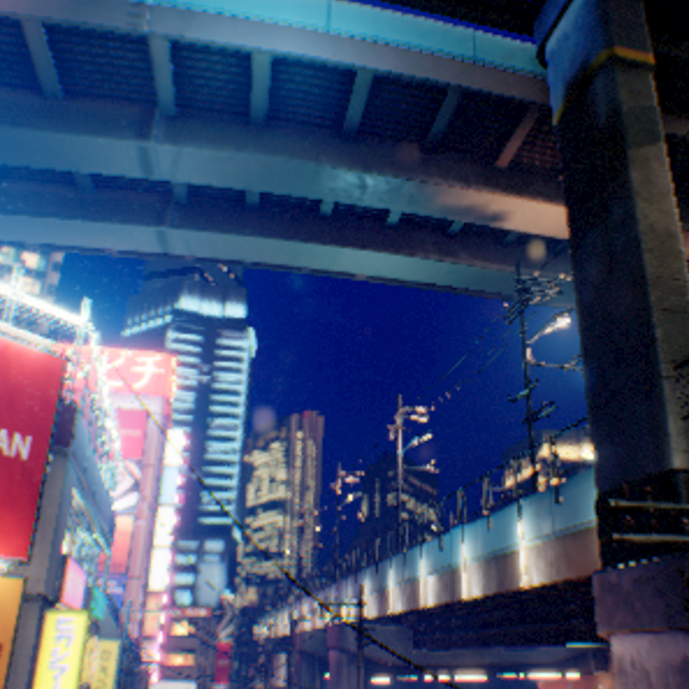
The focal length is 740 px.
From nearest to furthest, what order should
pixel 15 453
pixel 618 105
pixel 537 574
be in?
pixel 15 453 → pixel 618 105 → pixel 537 574

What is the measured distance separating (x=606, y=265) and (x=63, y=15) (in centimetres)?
1719

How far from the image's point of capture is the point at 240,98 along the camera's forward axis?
25307mm

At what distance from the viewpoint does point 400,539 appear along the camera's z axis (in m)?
37.5

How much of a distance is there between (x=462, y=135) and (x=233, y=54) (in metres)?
8.44

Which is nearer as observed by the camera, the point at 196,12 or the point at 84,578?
the point at 84,578

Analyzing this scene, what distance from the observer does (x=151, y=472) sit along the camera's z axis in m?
65.6

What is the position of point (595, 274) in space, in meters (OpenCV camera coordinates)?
(6.33, -1.75, 17.95)

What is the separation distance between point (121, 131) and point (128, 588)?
1820 inches

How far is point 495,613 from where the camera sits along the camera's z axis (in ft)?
103

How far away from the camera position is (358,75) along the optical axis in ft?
77.6

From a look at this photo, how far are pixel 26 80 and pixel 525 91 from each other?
16372 mm

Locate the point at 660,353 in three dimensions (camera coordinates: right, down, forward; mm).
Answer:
(6849, 193, 15372)

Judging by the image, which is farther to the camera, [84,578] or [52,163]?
[52,163]

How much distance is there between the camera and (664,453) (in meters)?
14.6

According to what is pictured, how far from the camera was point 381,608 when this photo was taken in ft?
122

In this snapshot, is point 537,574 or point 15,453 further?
point 537,574

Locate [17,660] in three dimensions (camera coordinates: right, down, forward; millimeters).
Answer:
(-6267, 6136, 15458)

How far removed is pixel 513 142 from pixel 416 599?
19.2 meters

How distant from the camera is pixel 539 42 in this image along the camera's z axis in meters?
22.4

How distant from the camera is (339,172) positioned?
26103 millimetres

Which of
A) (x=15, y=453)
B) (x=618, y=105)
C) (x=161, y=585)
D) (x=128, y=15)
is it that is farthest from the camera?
(x=161, y=585)

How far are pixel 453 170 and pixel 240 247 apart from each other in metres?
9.67
